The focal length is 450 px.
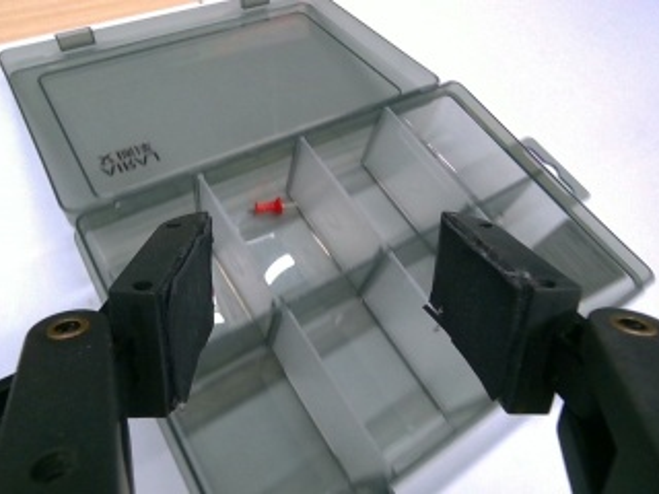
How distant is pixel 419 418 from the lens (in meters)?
0.18

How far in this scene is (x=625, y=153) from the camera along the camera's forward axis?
303 millimetres

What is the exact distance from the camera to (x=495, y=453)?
0.18 metres

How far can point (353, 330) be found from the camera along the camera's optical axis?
0.20 meters

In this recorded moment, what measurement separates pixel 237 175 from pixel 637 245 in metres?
0.22

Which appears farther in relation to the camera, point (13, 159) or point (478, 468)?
point (13, 159)

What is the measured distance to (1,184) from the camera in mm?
195

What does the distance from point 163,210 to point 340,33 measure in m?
0.17

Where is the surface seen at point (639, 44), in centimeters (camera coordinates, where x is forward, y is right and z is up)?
(38.0, 25.1, 16.5)

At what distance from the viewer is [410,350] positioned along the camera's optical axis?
0.19 meters

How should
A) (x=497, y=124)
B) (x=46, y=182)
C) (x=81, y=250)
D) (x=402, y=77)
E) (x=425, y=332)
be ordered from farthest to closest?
(x=402, y=77) > (x=497, y=124) > (x=46, y=182) > (x=425, y=332) > (x=81, y=250)

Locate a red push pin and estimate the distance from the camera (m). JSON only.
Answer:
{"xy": [268, 208], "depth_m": 0.213}

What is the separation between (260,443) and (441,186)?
0.434 ft

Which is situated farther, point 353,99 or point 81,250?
point 353,99

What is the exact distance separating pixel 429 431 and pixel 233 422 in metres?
0.08

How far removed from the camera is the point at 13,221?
0.19 m

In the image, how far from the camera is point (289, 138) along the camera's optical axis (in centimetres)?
19.2

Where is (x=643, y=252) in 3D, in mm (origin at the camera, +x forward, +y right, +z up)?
(261, 174, -3)
